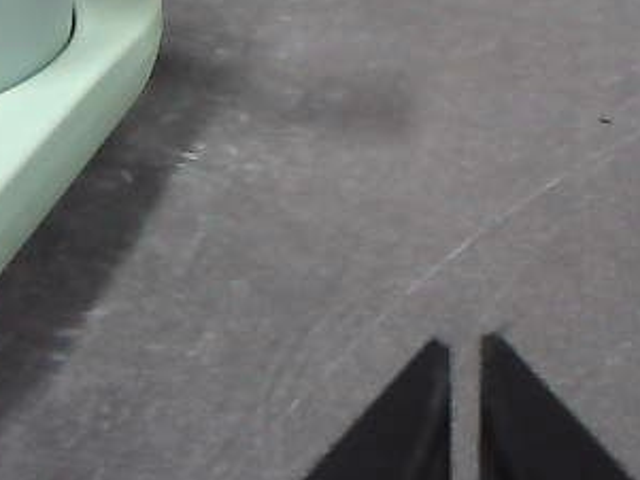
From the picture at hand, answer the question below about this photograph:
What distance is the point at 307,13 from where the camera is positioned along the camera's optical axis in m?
0.52

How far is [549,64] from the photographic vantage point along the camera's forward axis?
48.7cm

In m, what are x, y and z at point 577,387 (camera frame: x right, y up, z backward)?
(0.082, -0.047, -0.304)

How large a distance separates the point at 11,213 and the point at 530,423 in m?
0.22

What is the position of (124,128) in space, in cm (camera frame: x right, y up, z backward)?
(-7.9, 4.6, -40.8)

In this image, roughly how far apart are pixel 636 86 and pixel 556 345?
8.39 inches

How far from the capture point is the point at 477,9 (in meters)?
0.54

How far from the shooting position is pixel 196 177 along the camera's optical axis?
0.38 metres

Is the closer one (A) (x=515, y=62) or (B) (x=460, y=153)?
(B) (x=460, y=153)

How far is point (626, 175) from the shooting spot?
405 mm

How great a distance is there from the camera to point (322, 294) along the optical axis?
332 millimetres

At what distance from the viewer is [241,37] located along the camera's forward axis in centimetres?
48.5

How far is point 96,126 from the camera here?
1.103 ft

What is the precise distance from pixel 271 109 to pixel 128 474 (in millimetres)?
200

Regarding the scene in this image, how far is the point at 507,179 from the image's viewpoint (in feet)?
1.30

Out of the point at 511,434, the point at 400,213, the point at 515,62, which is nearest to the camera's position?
the point at 511,434

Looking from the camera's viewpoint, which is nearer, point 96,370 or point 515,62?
point 96,370

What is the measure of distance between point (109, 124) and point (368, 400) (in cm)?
13.7

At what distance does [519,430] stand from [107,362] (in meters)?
0.22

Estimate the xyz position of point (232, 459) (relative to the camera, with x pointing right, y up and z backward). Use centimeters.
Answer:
(-2.3, -6.0, -27.7)

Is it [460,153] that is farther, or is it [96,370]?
[460,153]

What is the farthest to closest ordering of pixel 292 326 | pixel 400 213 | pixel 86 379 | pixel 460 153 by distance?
1. pixel 460 153
2. pixel 400 213
3. pixel 292 326
4. pixel 86 379
